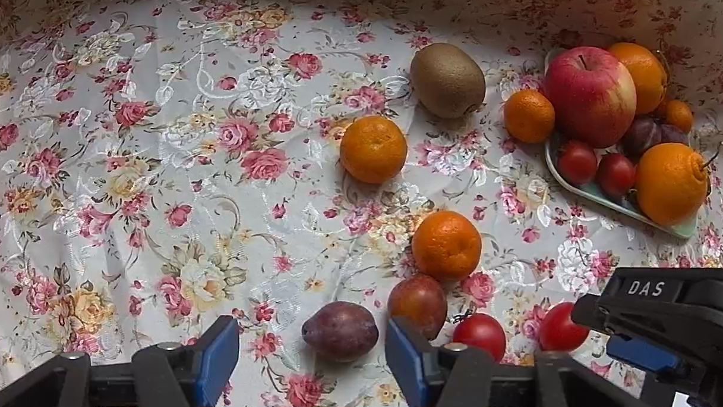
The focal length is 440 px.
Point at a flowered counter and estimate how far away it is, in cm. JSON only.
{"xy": [85, 168], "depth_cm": 28.5}
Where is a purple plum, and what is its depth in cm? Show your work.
Location: (341, 330)
Opposite edges: (316, 354), (369, 310)
Apparent span = sqrt((369 - 316)^2 + (354 - 310)^2) = 69 px
Actual span: about 3.9 cm
Distance = focal length * actual span / apparent span = 440 * 3.9 / 69 = 24.9 cm
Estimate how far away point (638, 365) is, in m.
0.185
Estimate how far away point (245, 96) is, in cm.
31.1
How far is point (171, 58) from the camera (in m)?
0.319
